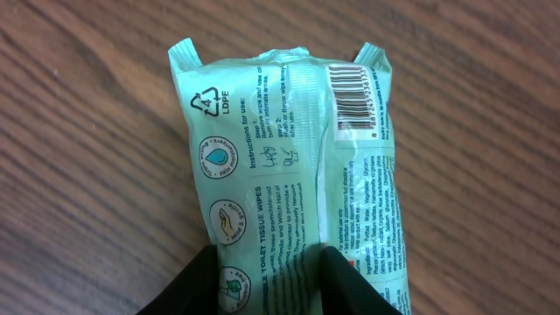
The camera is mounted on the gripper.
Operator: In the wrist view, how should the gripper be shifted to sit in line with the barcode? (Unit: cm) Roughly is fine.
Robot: Slide 3 cm right and 5 cm up.
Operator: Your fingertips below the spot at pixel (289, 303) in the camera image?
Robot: No.
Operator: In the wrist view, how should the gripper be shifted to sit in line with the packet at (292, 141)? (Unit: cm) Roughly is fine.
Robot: Slide 0 cm right and 4 cm up.
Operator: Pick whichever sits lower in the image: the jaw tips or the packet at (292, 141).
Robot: In the image, the jaw tips appear lower than the packet at (292, 141).
